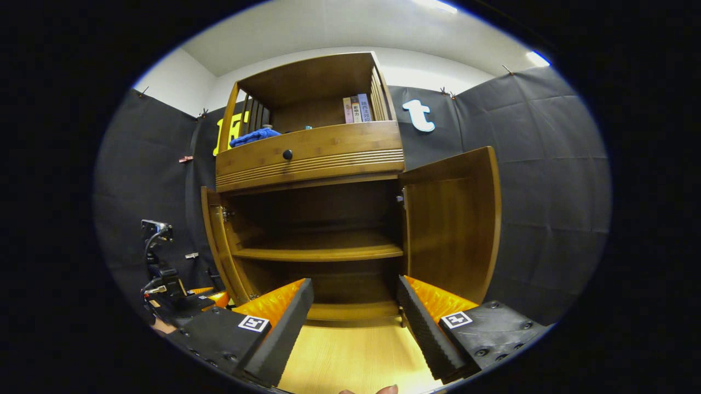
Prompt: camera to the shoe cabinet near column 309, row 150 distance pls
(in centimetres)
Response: Roughly 42.1 cm.

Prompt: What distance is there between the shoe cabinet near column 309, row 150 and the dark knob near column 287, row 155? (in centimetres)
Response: 5.9 cm

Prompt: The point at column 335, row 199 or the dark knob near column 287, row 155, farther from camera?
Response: Probably the point at column 335, row 199.

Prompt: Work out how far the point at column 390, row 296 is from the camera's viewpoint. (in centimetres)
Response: The depth is 59.8 cm.

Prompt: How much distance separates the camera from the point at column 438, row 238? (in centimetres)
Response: About 26.0 cm.

